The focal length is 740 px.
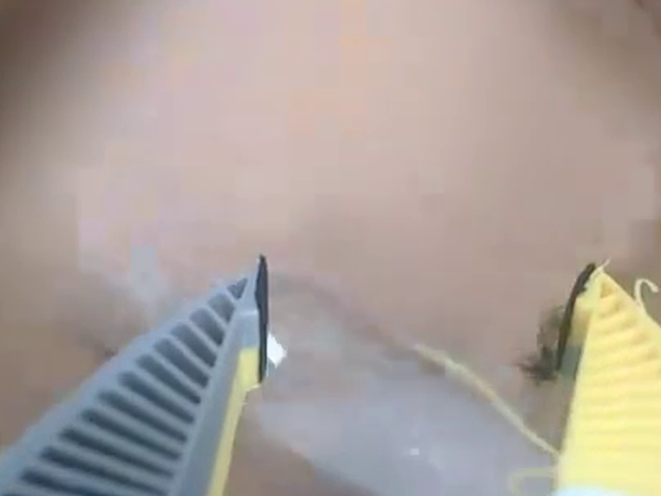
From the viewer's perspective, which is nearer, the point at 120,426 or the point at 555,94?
the point at 120,426

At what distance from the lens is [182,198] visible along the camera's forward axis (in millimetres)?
173

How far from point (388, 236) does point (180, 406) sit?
0.099m

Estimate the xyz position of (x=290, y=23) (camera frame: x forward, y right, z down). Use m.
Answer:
(0.168, -0.009, -0.052)

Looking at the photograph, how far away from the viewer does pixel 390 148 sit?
183mm

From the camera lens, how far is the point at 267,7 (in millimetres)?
166

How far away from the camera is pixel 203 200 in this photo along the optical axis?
175mm

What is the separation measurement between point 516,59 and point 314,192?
2.41 inches

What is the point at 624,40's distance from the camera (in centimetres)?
19.1

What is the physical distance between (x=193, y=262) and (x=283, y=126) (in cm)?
3.9

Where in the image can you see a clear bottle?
(383, 429)

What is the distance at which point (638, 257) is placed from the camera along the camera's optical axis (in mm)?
210

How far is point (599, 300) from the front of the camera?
0.122 metres

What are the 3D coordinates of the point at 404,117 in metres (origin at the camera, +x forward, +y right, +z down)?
(0.182, 0.018, -0.032)

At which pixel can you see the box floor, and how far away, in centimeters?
[336,79], 17.5 centimeters

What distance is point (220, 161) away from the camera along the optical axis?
17.3 cm

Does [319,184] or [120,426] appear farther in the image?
[319,184]
